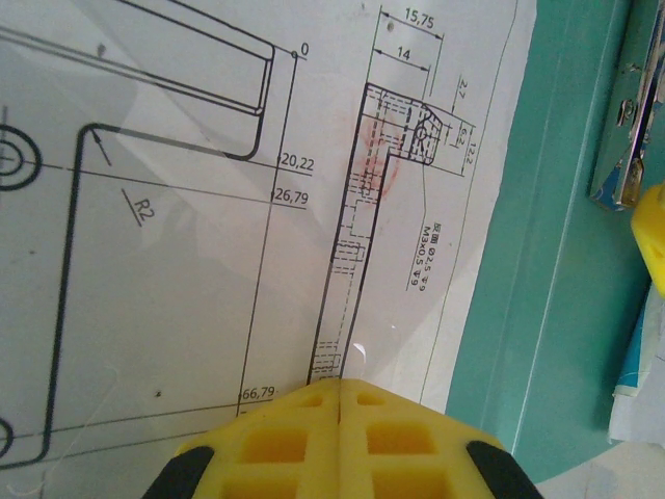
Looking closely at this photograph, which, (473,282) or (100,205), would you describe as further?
(473,282)

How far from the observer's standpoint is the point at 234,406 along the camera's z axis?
7.5cm

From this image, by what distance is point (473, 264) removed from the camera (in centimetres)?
10.5

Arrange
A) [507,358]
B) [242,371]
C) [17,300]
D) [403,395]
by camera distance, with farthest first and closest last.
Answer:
[507,358]
[403,395]
[242,371]
[17,300]

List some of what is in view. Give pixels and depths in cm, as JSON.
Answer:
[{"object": "files", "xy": [187, 259], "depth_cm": 6.5}]

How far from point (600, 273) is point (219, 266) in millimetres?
140

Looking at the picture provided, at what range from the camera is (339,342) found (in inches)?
3.36

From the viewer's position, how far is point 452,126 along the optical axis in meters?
0.092

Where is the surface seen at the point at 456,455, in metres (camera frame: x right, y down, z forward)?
(0.018, 0.031, 0.060)

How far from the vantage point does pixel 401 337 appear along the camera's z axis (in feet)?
0.313

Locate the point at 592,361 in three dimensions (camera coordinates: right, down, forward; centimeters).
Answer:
(10.2, 4.4, 16.0)

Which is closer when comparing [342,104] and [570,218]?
[342,104]

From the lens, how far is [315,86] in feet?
0.233

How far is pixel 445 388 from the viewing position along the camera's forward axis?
0.357 ft

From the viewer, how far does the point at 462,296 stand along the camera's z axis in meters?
0.105

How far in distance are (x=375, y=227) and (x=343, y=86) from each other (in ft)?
0.091

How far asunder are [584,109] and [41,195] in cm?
14.0

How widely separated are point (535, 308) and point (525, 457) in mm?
58
